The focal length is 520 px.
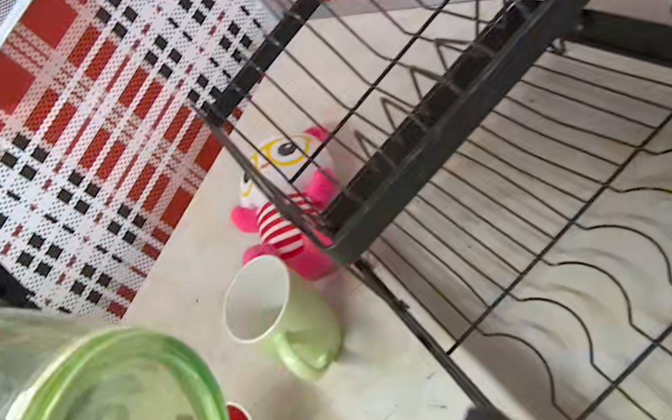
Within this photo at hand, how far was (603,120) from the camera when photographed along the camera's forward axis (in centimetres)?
50.0

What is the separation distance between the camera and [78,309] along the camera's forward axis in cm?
80.7

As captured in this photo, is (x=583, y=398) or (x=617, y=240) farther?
(x=617, y=240)

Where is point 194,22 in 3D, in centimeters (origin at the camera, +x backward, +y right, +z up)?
(-86.1, -24.7, 30.9)

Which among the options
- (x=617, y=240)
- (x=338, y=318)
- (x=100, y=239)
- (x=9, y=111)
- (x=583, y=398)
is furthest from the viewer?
(x=100, y=239)

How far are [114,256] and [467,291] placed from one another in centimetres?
58.7

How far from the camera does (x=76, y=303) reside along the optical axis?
80.3 centimetres

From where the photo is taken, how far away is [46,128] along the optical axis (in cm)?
71.3

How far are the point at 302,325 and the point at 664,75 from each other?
0.353m

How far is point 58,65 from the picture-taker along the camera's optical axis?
707mm

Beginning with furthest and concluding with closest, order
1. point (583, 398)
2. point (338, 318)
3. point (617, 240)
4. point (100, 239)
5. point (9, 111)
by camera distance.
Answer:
1. point (100, 239)
2. point (9, 111)
3. point (338, 318)
4. point (617, 240)
5. point (583, 398)

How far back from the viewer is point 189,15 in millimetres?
852

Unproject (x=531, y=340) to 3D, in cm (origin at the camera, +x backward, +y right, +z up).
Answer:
(-45.1, 13.9, -9.0)

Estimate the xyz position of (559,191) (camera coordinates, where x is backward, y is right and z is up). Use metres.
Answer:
(-0.490, 0.176, 0.018)

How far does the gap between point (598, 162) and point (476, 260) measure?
0.390ft

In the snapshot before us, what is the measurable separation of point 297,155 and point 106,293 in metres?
0.447

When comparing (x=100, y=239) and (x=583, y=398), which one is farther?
(x=100, y=239)

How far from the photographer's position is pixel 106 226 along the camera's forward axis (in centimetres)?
81.2

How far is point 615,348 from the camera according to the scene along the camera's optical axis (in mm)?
417

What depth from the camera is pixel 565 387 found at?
425mm

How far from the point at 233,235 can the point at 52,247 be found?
0.306 meters

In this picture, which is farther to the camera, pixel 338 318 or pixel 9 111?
pixel 9 111

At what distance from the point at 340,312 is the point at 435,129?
1.093 ft
